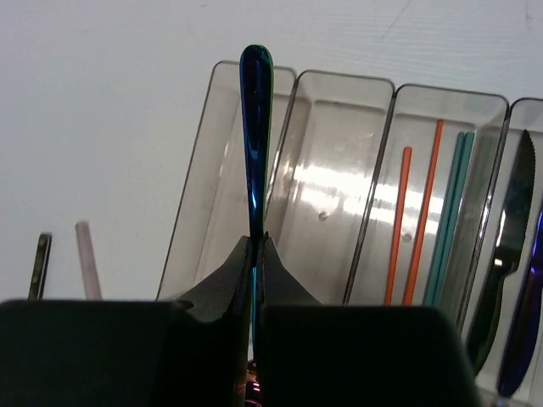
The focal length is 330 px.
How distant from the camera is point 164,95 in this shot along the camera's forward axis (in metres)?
0.38

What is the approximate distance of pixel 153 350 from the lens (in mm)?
31

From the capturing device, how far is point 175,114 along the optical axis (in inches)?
14.67

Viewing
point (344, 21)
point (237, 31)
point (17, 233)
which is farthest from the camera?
point (17, 233)

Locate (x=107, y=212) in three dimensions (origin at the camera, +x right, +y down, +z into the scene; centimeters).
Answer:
(-19.3, 0.4, 38.8)

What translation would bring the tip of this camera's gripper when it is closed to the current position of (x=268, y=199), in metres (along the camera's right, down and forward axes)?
(0.003, -0.026, 0.186)

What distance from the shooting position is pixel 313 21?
337mm

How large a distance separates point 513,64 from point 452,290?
0.668ft

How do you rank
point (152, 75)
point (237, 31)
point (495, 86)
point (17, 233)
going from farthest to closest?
point (17, 233) → point (152, 75) → point (237, 31) → point (495, 86)

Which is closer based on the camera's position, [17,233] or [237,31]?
[237,31]

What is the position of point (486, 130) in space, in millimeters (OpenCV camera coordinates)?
(187, -68, 286)

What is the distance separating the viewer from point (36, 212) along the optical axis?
418mm

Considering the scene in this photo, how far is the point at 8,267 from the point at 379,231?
0.46 metres

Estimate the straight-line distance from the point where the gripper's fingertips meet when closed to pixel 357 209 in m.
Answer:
0.18

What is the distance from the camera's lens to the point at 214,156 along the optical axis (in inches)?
14.00

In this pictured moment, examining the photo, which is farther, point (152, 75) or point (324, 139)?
point (152, 75)

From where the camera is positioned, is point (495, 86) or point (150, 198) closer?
point (495, 86)

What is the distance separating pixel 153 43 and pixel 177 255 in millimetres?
252

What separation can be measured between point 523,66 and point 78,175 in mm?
477

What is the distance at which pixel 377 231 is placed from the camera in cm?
30.6

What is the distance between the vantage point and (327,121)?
0.33 meters

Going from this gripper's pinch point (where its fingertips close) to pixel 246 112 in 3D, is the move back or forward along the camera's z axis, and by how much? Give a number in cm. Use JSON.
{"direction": "back", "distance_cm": 2.9}

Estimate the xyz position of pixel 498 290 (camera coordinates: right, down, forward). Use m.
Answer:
(0.190, 0.068, 0.275)

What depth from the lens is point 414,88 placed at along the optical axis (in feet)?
0.83

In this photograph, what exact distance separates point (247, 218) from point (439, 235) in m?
0.18

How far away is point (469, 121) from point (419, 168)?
57 millimetres

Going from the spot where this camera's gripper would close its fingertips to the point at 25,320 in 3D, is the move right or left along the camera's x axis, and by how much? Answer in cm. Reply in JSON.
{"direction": "left", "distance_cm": 1.8}
